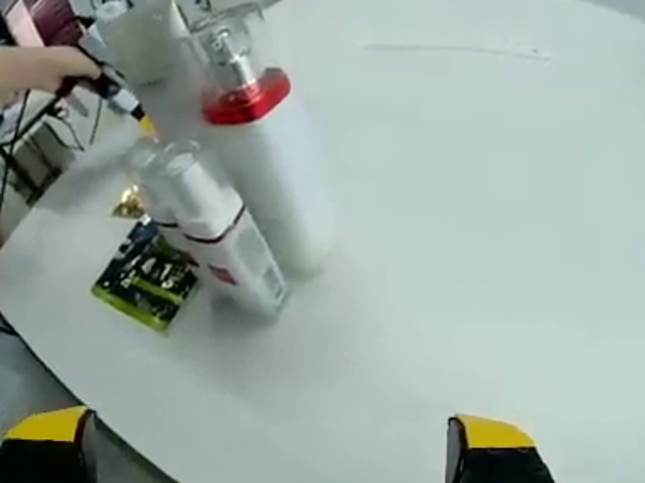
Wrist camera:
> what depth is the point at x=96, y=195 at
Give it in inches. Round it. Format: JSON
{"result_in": 15}
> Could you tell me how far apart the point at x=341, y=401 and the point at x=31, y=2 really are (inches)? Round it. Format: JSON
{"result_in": 35}
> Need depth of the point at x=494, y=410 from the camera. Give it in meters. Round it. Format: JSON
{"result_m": 0.15}
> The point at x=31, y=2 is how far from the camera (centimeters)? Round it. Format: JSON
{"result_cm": 43}
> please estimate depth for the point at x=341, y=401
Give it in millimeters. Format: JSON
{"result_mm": 176}
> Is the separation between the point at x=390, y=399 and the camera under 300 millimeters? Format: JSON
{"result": true}
